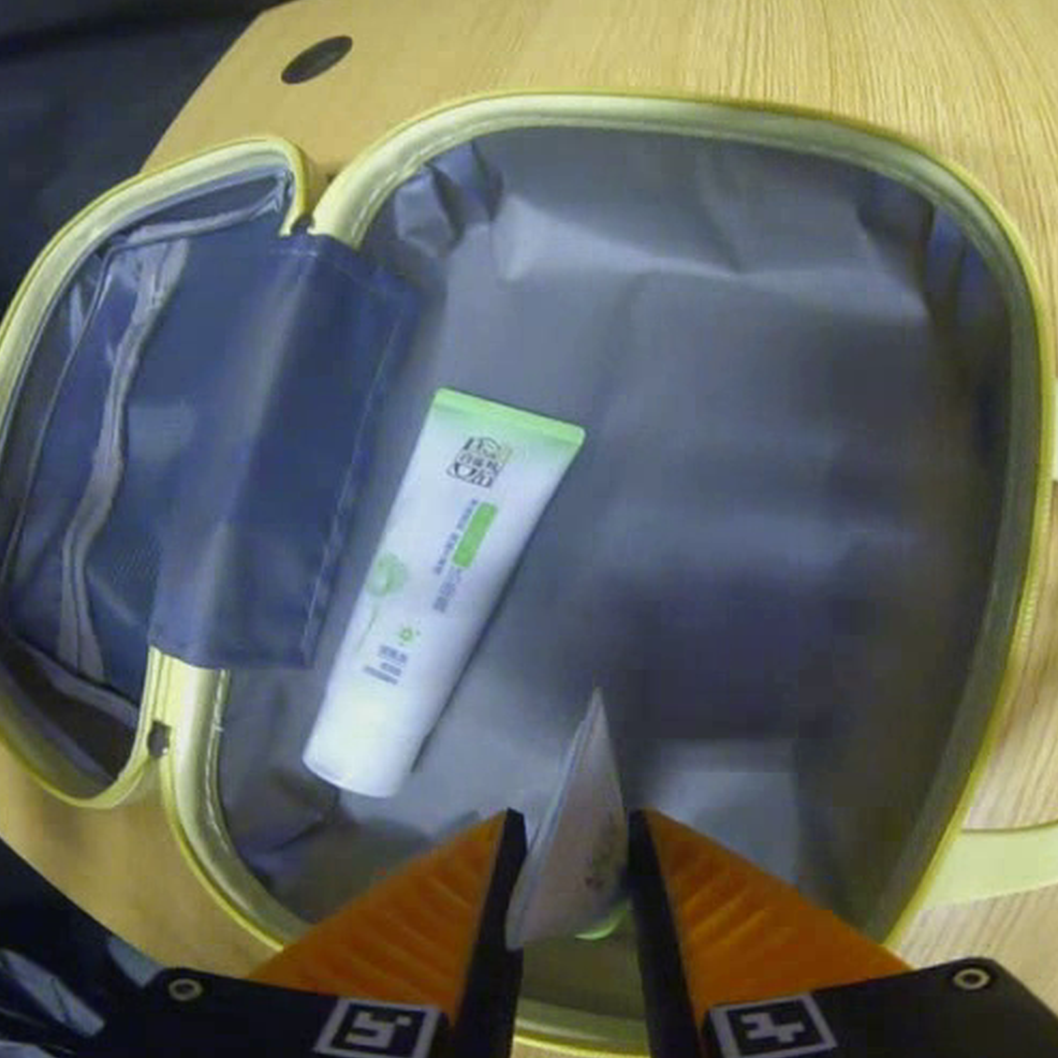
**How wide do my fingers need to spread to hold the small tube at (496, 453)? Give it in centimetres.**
4.1cm

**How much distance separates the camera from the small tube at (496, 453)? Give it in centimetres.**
22.5cm

